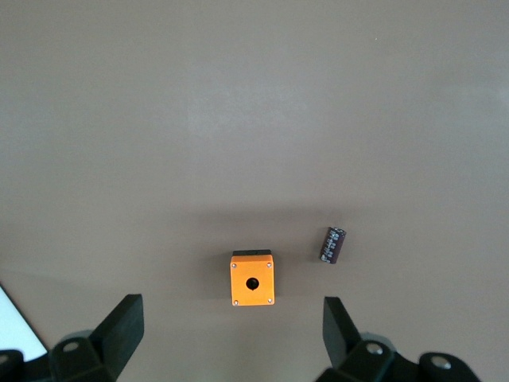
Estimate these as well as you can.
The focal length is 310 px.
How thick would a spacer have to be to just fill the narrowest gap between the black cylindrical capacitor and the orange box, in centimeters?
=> around 8.9 centimetres
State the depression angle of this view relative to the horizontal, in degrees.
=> around 83 degrees
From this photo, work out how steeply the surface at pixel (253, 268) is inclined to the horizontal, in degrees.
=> around 7 degrees
